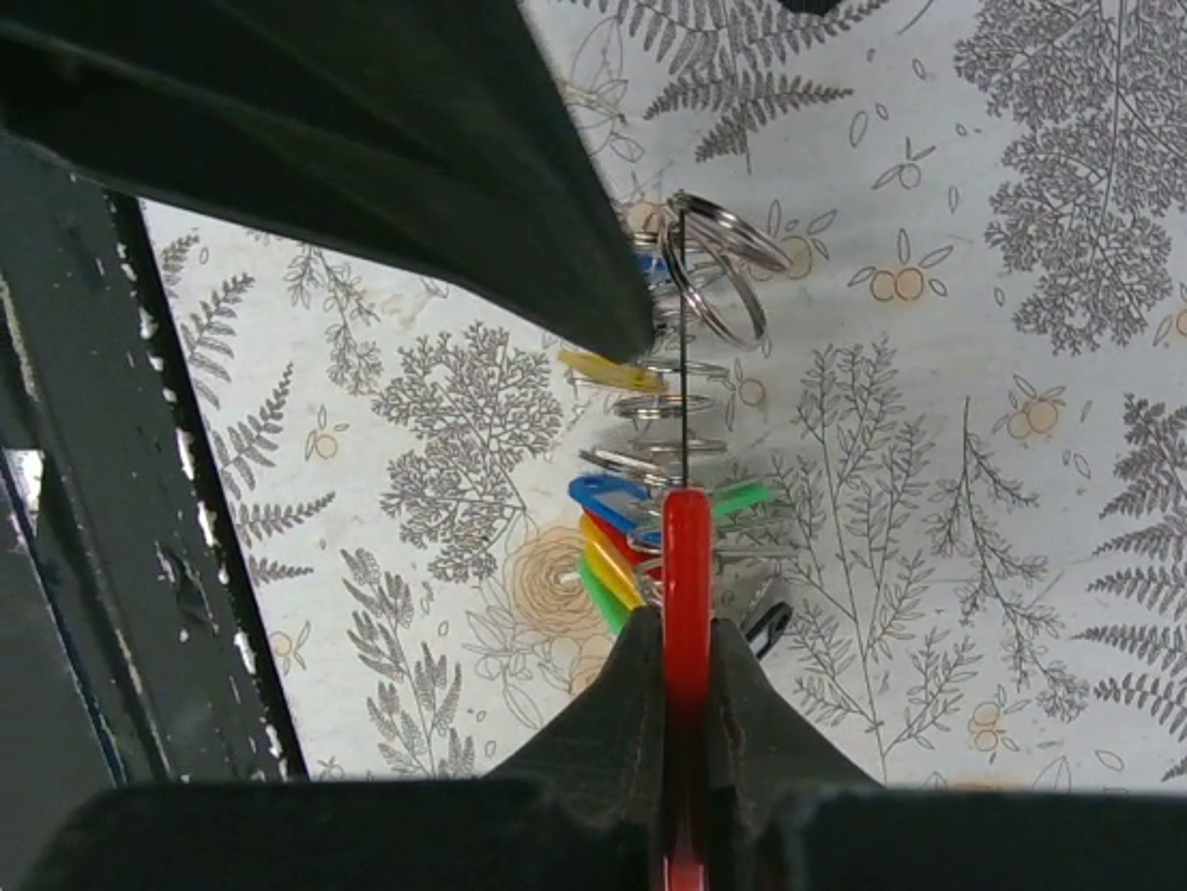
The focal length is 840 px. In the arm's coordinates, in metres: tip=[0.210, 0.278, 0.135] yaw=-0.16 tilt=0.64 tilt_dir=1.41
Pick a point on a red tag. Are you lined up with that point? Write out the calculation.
Red tag: pixel (687, 563)
Where the gripper would land if lowered straight down: (697, 489)
Gap right in the picture ≈ 0.000 m
Gap up in the picture ≈ 0.023 m (measured parallel to the ground, though from here the point appears below the landing spot)
Picture right, in the arm's axes = (cos(yaw), sin(yaw)) = (cos(-0.16), sin(-0.16)) = (0.987, -0.159)
Picture up, in the arm's axes = (-sin(yaw), cos(yaw)) = (0.159, 0.987)
Move = gap right × picture right + gap up × picture up = 0.000 × (0.987, -0.159) + 0.023 × (0.159, 0.987) = (0.004, 0.023) m
Goal = tip + move = (0.210, 0.278) + (0.004, 0.023) = (0.214, 0.301) m
Length of the move = √(0.004² + 0.023²) = 0.023 m
Lined up (within 0.02 m)? 0.023 ≥ 0.02, so no
